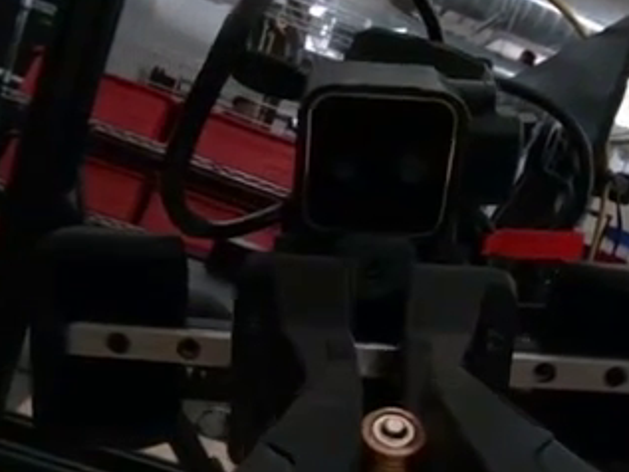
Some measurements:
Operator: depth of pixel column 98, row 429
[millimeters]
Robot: 184 millimeters, roughly.
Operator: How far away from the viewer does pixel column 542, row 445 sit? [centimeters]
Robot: About 7.2 centimeters.
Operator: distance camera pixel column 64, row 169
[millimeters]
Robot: Around 481 millimeters.
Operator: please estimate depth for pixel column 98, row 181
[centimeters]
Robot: The depth is 228.1 centimeters.
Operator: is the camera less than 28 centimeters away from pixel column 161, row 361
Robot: Yes
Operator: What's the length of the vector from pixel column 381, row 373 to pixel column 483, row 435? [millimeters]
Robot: 97 millimeters or so.
